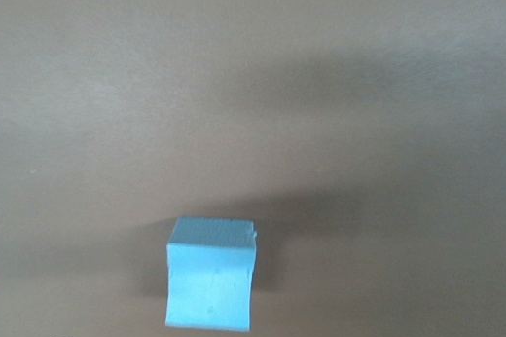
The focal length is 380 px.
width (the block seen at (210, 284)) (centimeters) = 6
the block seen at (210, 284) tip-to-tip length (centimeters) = 8
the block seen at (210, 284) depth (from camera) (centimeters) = 25
